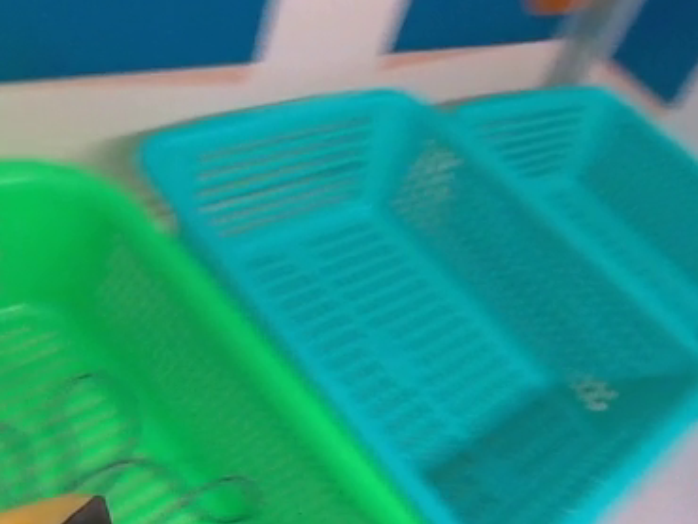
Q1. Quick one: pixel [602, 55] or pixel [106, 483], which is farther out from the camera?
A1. pixel [602, 55]

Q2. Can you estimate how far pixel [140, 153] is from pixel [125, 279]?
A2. 8 cm

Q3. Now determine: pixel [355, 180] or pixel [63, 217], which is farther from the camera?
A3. pixel [355, 180]

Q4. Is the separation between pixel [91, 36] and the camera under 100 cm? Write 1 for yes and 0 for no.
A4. 1

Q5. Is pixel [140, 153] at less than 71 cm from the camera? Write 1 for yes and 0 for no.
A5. 1

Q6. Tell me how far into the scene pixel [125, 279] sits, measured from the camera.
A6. 45 cm

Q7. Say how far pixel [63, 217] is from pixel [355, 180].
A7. 26 cm

